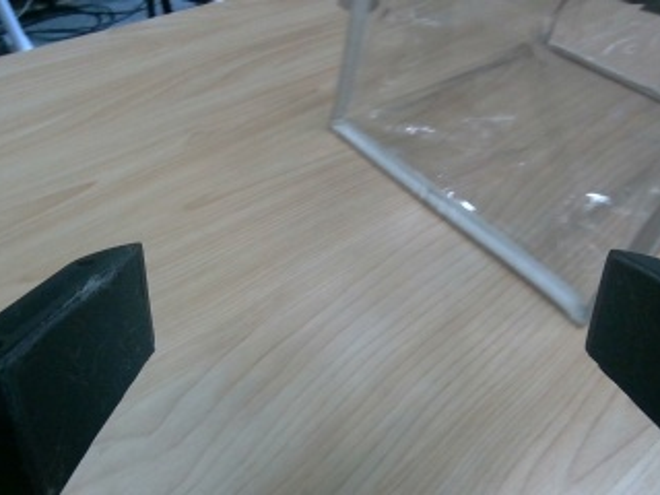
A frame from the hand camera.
Estimate the distance from the camera to point [483, 83]. Measure in cm. A rough figure will do.
around 36 centimetres
Estimate the distance from the camera to point [605, 180]. Measure in cm. A rough figure will do.
around 29 centimetres
What's the depth of point [126, 279] in this frame (cm)? A rough figure will do.
around 8 centimetres
Not the pixel distance, the real one: how far is point [126, 279] from point [582, 359] (cm)? A rough figure will do.
around 21 centimetres
What's the camera depth reading for point [394, 118] (cm)? A rough figure will do.
around 33 centimetres
How much deeper does point [456, 248] sit in the image than point [582, 359] (cm)? A rough figure will do.
around 4 centimetres
Could you estimate how far point [298, 52] is from the camera (cm)? A rough figure will do.
around 39 centimetres
